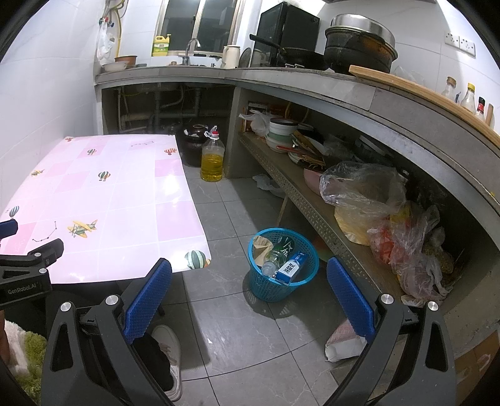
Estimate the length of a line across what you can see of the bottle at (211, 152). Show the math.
Physical size ≈ 15.3 cm
Edges: (201, 152), (223, 154)
Size in the image = √((223 - 201)² + (154 - 152)²) = 22 px
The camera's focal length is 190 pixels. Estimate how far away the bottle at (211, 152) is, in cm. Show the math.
Distance from the camera = focal length × physical size / size in the image = 190 × 15.3 / 22 = 132.1 cm
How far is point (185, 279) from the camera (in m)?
0.715
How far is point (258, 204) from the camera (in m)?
1.204
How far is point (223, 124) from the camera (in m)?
1.641
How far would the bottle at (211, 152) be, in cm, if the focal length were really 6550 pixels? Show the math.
Distance from the camera = focal length × physical size / size in the image = 6550 × 15.3 / 22 = 4555.2 cm
